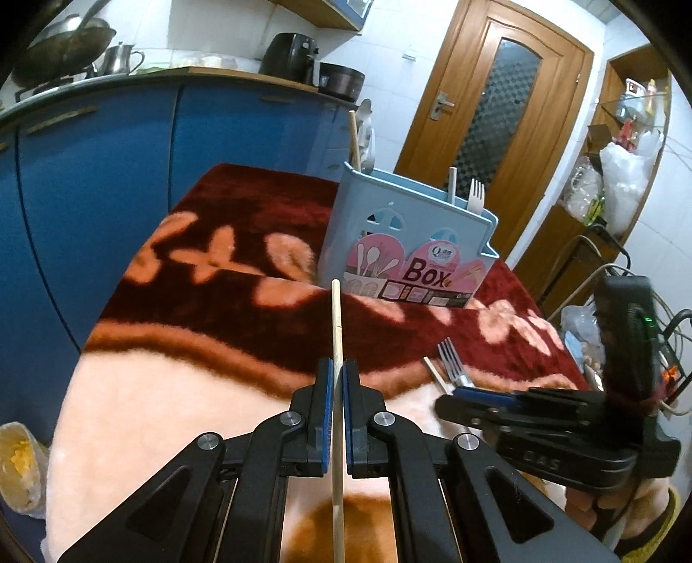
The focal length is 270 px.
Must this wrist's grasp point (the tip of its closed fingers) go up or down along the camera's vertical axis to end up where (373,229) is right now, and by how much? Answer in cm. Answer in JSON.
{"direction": "up", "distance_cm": 9.1}

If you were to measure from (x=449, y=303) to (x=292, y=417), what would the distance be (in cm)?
25.5

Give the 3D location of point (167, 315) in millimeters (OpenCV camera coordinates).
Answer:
(-129, 14, 170)

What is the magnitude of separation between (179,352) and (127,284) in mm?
91

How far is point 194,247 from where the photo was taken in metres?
0.247

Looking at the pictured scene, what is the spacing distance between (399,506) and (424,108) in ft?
5.398

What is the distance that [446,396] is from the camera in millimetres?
168

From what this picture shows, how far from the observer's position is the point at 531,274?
1127 millimetres

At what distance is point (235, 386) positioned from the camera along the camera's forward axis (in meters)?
0.151

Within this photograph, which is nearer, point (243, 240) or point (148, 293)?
point (148, 293)

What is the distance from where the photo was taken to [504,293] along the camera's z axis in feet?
1.240

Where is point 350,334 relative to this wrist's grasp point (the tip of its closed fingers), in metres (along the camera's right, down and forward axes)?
(0.009, -0.005, 0.081)

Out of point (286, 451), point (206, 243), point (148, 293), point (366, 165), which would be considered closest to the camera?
point (286, 451)

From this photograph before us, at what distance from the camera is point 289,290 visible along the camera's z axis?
227 mm

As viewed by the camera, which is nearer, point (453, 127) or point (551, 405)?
point (551, 405)

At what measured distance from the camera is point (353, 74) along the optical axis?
1.037 meters

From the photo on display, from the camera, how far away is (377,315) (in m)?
0.236

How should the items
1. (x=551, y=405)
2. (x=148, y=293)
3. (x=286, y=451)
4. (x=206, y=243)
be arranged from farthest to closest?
1. (x=206, y=243)
2. (x=148, y=293)
3. (x=551, y=405)
4. (x=286, y=451)

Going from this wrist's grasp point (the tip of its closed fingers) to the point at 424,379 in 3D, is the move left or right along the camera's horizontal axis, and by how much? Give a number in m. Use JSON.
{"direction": "right", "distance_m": 0.066}

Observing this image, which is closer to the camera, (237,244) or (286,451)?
(286,451)

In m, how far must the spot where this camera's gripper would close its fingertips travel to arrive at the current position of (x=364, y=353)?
0.074

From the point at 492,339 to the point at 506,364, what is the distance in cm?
3.5

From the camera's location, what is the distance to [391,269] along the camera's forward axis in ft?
0.799

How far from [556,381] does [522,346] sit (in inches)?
2.73

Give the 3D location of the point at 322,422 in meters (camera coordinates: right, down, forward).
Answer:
(-0.005, 0.040, 0.078)

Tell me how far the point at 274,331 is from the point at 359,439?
13.3 cm

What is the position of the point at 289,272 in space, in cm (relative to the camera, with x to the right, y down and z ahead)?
(-5.3, -2.5, 27.5)
